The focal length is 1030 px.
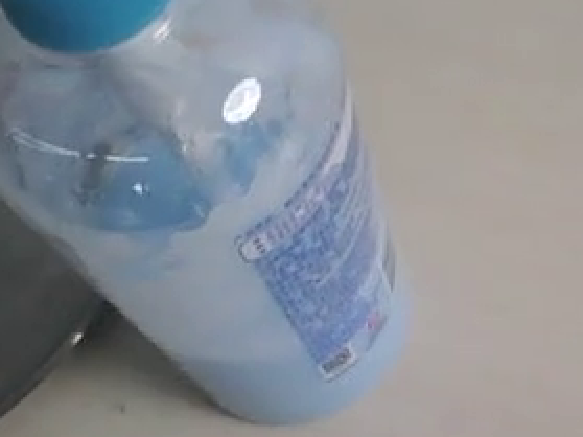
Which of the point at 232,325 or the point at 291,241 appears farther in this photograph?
the point at 232,325

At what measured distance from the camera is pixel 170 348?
0.30m

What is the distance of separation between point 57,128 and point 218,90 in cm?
3.4

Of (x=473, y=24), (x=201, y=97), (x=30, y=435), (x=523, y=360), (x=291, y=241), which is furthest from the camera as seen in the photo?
(x=473, y=24)

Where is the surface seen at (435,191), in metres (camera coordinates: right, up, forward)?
(0.056, 0.011, 0.403)

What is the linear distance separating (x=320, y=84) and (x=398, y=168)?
180 mm

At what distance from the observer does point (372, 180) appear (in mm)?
296

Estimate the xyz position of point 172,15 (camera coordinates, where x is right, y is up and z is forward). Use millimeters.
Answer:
(-24, 41, 219)

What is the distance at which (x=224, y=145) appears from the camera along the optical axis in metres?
0.22

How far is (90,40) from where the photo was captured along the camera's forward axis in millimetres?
209

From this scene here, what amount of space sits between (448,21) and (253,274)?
222 millimetres

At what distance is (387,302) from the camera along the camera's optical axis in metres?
0.34

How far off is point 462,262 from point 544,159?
54mm

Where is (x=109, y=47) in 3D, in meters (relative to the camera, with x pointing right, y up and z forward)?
(-0.035, 0.033, 0.213)

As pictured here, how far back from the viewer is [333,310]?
0.967ft

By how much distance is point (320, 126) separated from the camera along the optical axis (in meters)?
0.24

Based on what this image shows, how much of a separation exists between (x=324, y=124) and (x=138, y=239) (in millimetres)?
49

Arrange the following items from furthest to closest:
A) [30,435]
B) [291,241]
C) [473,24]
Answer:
[473,24], [30,435], [291,241]

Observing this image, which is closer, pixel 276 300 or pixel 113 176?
pixel 113 176

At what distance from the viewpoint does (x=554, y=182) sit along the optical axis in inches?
15.50

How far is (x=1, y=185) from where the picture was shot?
9.48 inches

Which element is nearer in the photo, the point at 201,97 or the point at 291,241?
the point at 201,97

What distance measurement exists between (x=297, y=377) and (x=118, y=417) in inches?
3.83
